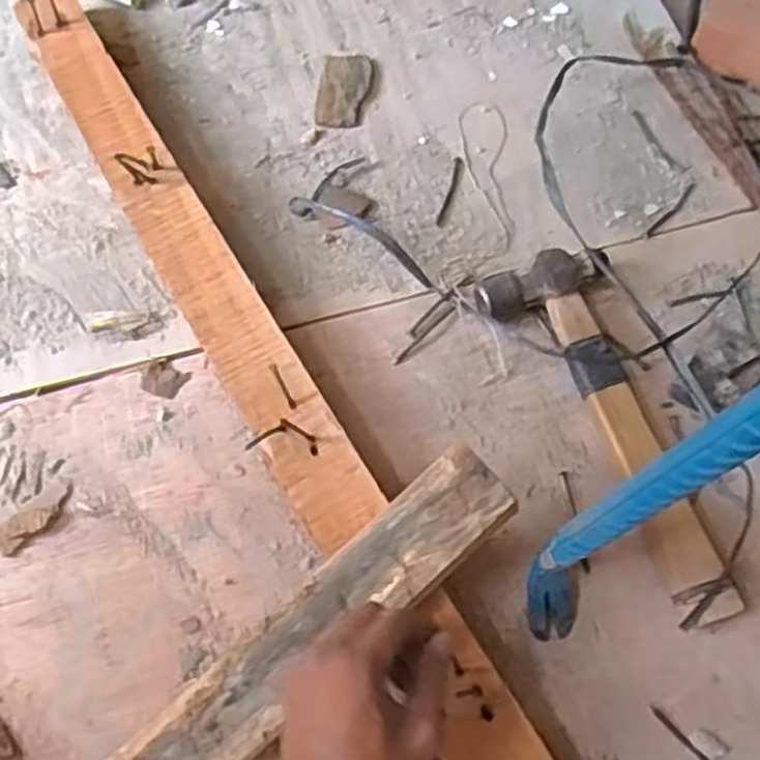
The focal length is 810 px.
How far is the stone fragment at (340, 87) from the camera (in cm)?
76.8
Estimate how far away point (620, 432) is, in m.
0.593
